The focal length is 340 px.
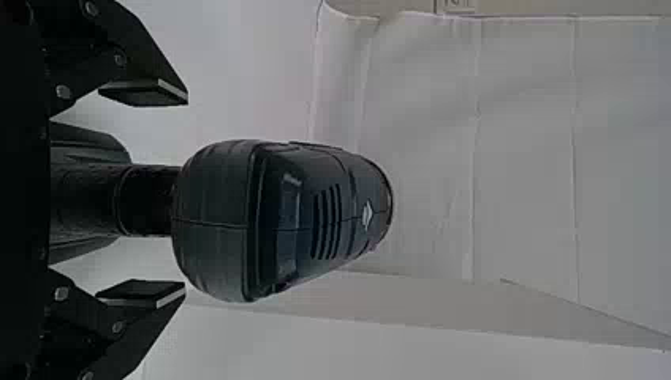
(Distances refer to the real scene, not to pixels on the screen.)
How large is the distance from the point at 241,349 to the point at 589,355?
0.794ft

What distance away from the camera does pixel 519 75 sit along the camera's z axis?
853mm

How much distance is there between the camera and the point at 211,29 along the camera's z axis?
35.0cm

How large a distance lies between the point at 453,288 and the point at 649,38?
0.90 m

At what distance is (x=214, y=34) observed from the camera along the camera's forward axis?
0.35 metres

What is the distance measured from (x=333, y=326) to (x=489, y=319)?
13.2 cm

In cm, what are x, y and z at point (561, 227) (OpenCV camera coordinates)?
(52.9, 8.1, 79.3)

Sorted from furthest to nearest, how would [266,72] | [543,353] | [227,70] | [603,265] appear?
[603,265] → [266,72] → [227,70] → [543,353]

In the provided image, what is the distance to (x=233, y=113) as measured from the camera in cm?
41.1

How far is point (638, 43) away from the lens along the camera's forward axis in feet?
2.74

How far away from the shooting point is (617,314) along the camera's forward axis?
0.75m

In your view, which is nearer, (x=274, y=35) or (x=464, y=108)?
(x=274, y=35)

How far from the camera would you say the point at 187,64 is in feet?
1.02

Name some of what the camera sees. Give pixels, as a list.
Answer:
- black handle [146, 198]

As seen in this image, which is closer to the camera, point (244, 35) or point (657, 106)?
point (244, 35)

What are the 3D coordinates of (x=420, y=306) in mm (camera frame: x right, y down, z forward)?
(78, 104, 312)

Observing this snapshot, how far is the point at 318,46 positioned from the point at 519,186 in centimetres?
61.4

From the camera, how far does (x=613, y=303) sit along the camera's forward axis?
2.482 ft
